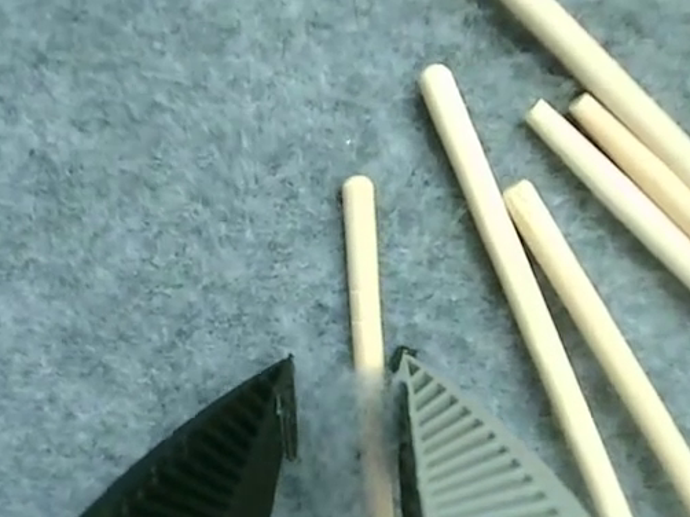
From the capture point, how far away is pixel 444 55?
4.34 inches

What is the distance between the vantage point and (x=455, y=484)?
91 millimetres

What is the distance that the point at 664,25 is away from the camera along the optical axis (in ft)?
0.353

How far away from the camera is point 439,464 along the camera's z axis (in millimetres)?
95

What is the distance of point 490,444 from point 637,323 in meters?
0.041

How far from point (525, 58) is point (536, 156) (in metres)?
0.017

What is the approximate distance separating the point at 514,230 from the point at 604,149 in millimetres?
20

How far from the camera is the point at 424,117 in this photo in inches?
4.42

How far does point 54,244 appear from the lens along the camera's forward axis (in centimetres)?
12.0

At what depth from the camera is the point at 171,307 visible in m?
0.121

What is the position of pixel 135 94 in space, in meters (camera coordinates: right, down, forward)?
(-0.038, -0.030, 0.114)

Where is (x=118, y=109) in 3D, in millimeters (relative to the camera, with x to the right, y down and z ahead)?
(-42, -27, 115)

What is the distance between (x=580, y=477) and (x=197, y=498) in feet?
0.249

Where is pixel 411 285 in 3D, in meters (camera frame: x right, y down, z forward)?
(0.013, 0.005, 0.118)

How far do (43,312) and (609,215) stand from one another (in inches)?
4.33

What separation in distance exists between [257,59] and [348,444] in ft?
0.249

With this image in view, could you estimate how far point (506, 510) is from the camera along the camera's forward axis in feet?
0.280

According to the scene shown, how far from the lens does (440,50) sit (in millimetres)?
110
